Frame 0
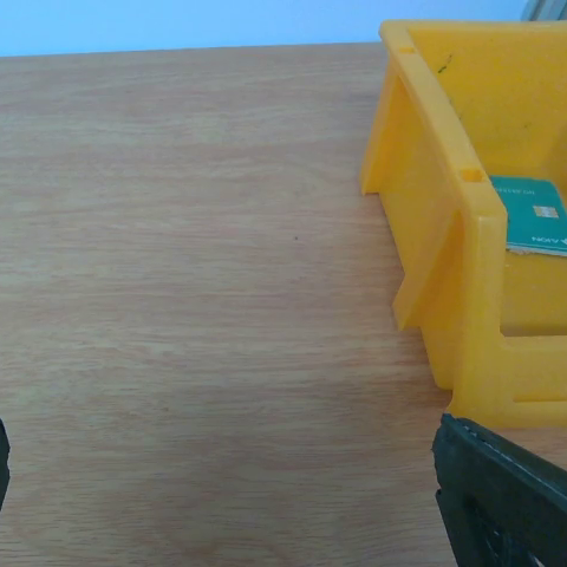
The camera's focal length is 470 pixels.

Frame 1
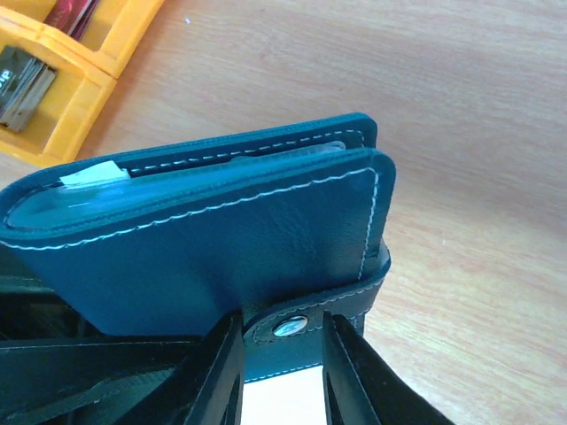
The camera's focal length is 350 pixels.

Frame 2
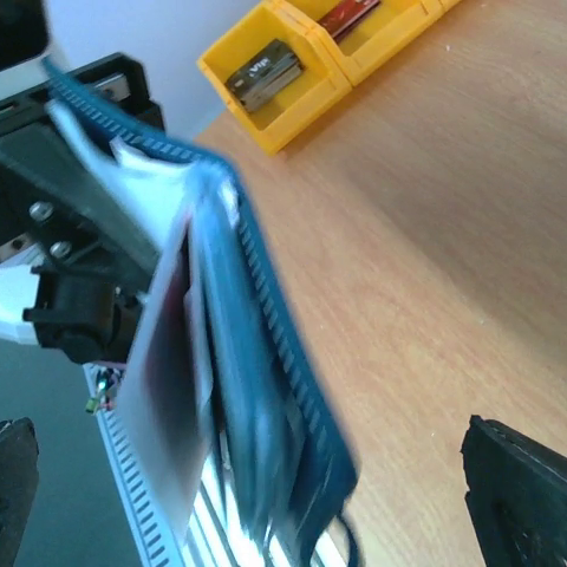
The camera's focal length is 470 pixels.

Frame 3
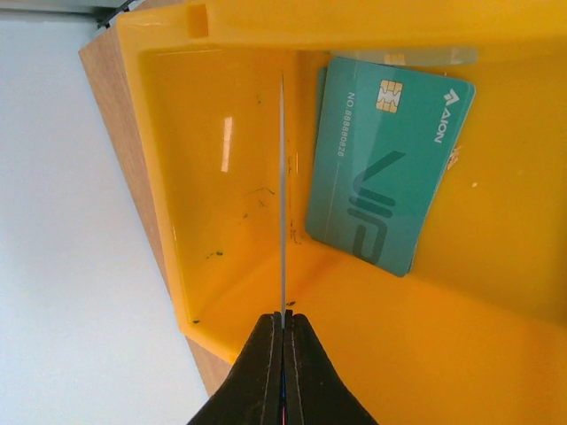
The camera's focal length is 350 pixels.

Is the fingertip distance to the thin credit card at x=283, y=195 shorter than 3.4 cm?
no

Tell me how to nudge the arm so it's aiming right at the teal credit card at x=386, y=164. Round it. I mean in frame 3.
right by 4 cm / up by 3 cm

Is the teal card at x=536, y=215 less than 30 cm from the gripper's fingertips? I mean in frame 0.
yes

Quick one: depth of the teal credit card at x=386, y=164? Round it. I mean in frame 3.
14 cm

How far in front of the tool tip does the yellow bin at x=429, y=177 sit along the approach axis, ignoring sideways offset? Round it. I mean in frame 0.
11 cm

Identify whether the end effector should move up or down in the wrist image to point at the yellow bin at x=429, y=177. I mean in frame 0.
up

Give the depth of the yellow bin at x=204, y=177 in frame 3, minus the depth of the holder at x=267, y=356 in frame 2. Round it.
3 cm

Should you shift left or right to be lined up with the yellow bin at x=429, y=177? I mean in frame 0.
right

